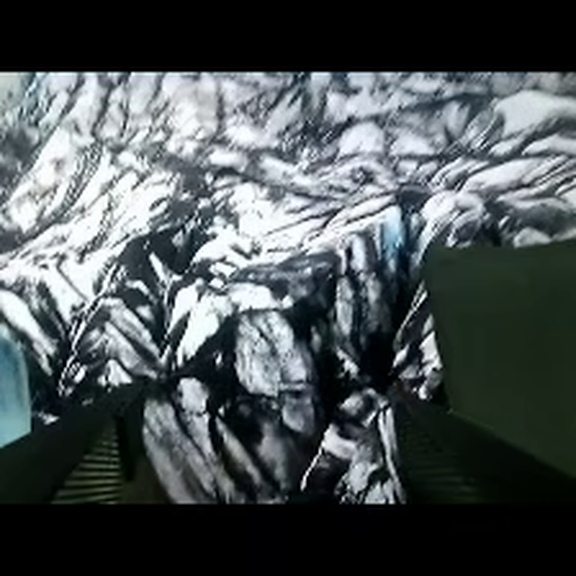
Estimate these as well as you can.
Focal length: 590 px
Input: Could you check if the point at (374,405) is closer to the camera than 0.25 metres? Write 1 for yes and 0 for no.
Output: 0
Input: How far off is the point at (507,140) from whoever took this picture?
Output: approximately 0.591 metres
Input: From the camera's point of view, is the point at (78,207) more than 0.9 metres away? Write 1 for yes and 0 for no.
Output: 0
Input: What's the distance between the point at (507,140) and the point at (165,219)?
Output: approximately 0.347 metres
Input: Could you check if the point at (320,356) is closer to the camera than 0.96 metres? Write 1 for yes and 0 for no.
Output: 1
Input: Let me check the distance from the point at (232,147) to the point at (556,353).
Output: approximately 0.360 metres
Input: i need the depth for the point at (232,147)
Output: approximately 0.580 metres
